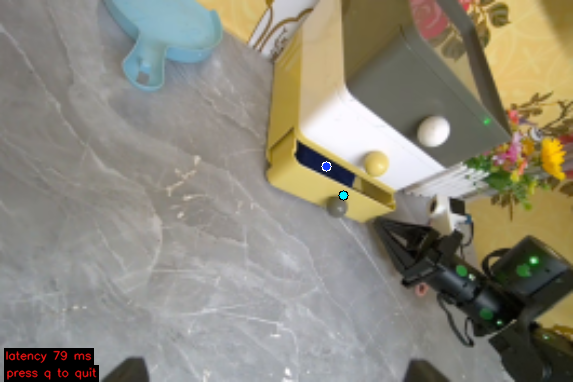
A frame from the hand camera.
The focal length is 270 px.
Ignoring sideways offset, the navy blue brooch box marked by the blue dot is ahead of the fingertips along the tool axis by 11 inches.
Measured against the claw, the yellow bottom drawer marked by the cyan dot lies right.
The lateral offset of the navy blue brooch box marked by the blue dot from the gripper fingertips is 3 inches right.
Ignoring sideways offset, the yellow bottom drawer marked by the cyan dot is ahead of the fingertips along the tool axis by 11 inches.
